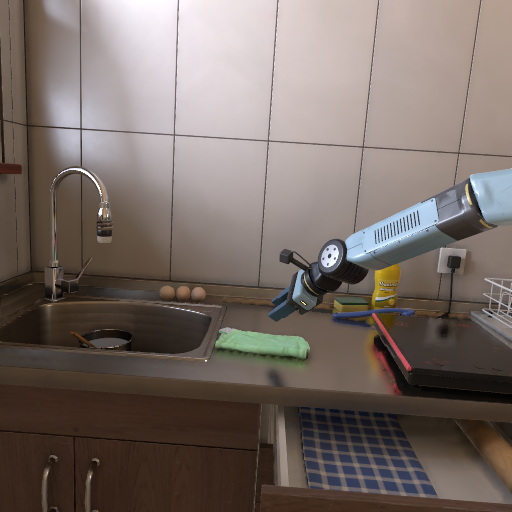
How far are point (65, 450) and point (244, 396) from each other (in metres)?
0.436

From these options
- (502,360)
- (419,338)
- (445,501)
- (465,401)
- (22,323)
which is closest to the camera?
(445,501)

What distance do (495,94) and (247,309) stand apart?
1005mm

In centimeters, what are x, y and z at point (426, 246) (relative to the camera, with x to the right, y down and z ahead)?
(29.7, -1.7, 74.1)

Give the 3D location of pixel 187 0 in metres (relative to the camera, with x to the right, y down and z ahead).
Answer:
(-0.207, -0.771, 1.285)

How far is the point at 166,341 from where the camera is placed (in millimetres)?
1288

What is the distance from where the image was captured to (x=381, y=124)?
133.0cm

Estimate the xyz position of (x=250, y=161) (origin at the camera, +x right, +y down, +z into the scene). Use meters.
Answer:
(-0.018, -0.302, 1.361)

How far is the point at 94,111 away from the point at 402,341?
3.720 ft

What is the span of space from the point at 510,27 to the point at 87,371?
1.484 meters

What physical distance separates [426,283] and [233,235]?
0.659 metres

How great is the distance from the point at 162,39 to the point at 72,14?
284 mm

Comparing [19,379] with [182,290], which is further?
[182,290]

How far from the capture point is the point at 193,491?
938 mm

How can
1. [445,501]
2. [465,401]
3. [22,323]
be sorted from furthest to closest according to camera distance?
[22,323]
[465,401]
[445,501]

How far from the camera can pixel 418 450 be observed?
879 mm

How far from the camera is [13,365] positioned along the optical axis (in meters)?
0.835

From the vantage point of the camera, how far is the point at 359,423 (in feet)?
3.142

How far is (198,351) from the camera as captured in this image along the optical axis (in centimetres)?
95.7

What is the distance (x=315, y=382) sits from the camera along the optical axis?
2.779 feet

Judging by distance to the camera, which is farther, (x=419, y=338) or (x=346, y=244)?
(x=419, y=338)

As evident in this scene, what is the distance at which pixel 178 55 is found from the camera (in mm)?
1313

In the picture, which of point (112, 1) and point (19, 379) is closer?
point (19, 379)
